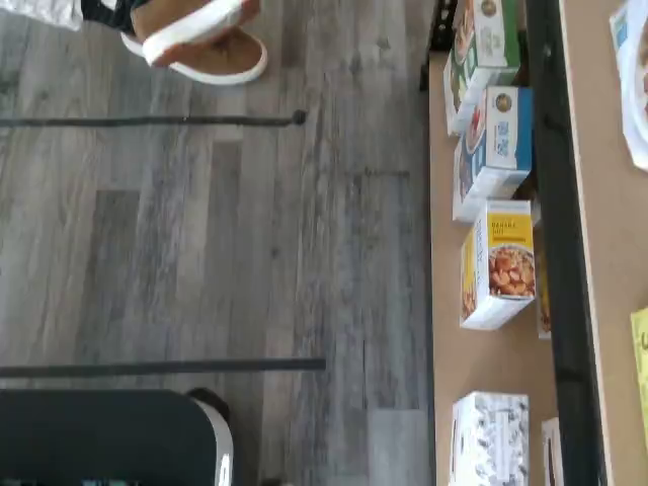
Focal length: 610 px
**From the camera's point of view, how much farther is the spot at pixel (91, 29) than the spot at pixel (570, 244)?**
92.7 centimetres

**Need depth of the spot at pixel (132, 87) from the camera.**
121.5 centimetres

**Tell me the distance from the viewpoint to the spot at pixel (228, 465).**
70.9 centimetres

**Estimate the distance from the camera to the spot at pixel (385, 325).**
103.8 centimetres

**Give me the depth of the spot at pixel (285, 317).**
104.7 centimetres

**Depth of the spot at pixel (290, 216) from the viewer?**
110.8 centimetres

